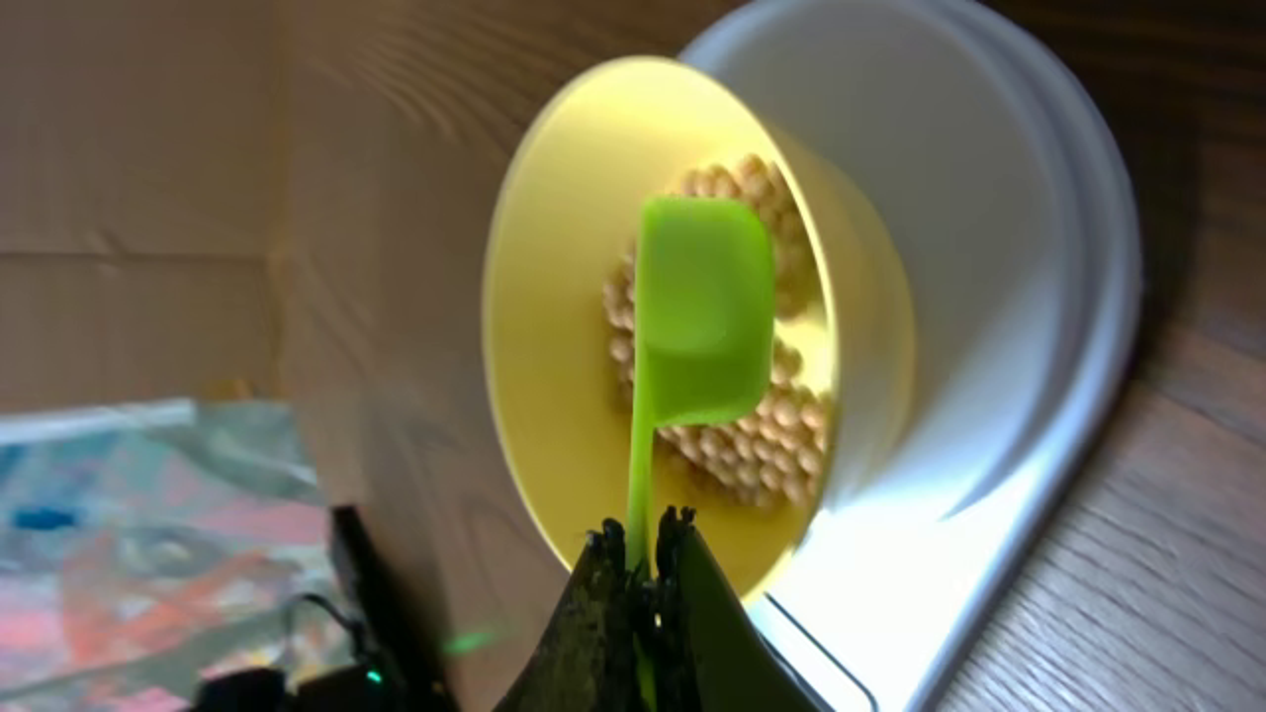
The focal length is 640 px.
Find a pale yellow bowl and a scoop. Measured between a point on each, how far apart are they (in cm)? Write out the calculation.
Pale yellow bowl: at (643, 121), depth ≈ 15.0 cm
Scoop: at (705, 254), depth ≈ 10.9 cm
Offset in the image plane ≈ 3.8 cm
Depth offset = 15.0 - 10.9 = 4.1 cm
Distance = sqrt(offset in the image plane^2 + depth offset^2) = sqrt(3.8^2 + 4.1^2) = 5.6 cm
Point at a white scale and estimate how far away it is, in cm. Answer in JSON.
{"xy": [906, 86], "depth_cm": 13.0}
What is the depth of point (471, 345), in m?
0.386
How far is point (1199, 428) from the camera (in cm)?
12.7
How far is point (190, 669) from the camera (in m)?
1.012
